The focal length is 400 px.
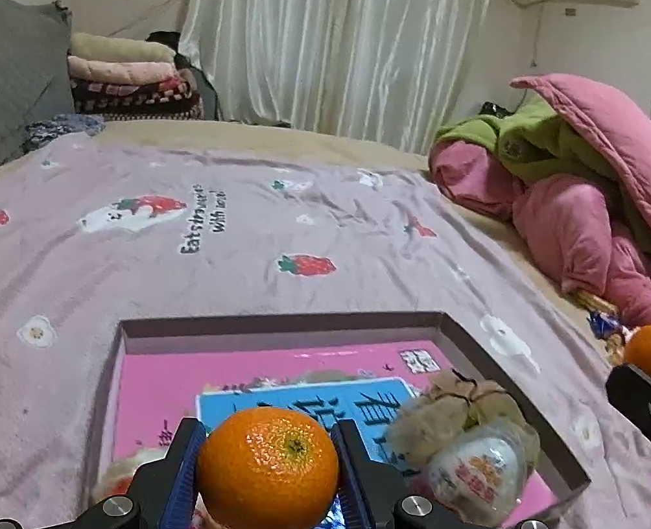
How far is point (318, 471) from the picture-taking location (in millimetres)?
89

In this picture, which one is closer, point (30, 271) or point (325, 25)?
point (30, 271)

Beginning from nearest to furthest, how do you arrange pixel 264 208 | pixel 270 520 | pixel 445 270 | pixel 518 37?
pixel 270 520 → pixel 445 270 → pixel 264 208 → pixel 518 37

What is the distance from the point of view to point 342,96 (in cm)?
268.4

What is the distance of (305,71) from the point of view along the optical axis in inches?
101.54

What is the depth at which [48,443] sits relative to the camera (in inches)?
7.55

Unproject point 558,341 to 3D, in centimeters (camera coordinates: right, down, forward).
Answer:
(30.0, 8.5, 44.2)

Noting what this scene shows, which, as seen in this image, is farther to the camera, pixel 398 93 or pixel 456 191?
pixel 398 93

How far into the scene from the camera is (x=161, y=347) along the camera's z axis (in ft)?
0.980

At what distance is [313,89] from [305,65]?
18.5 cm

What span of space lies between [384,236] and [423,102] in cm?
265.1

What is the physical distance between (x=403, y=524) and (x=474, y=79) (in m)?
3.438

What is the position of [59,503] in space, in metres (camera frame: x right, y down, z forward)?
(-0.149, 0.132, 0.159)

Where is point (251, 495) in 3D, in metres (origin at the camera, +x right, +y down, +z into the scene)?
(-0.016, 0.054, 0.081)

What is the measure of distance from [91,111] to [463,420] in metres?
1.935

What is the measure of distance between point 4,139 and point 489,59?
10.786 feet

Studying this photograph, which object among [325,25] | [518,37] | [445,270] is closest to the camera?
[445,270]

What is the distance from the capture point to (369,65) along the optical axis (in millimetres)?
2643

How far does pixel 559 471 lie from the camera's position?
22.5cm

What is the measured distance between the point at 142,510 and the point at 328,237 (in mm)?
530

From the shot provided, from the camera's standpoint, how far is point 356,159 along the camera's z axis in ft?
3.891

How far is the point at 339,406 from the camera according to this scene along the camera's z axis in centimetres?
28.0

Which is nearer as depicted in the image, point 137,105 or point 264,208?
point 264,208
